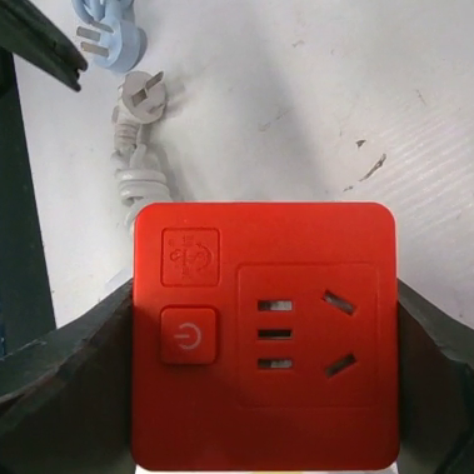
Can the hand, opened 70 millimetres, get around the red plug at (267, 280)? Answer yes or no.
yes
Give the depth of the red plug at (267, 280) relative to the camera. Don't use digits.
one hundred sixteen millimetres
